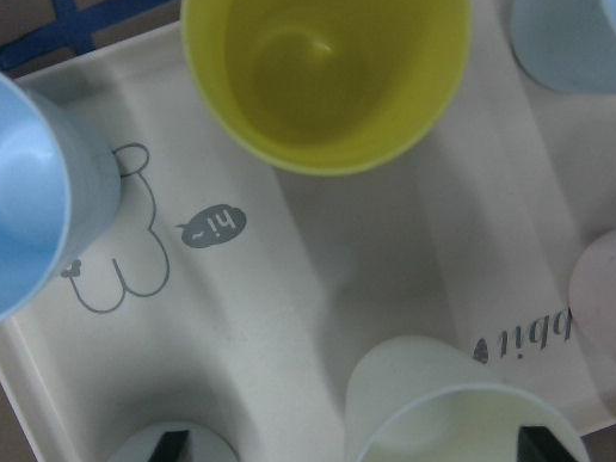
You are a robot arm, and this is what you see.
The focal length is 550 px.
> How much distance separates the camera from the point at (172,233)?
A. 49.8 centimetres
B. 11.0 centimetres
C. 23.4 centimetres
C.
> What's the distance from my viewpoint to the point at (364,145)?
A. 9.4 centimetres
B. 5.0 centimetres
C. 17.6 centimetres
C.
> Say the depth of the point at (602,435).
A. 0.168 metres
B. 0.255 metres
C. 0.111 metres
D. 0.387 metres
B.
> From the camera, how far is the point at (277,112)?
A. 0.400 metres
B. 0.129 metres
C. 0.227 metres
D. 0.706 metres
C.
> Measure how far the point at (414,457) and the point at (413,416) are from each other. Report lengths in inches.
0.7 inches
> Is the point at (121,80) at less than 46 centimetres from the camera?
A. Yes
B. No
A.
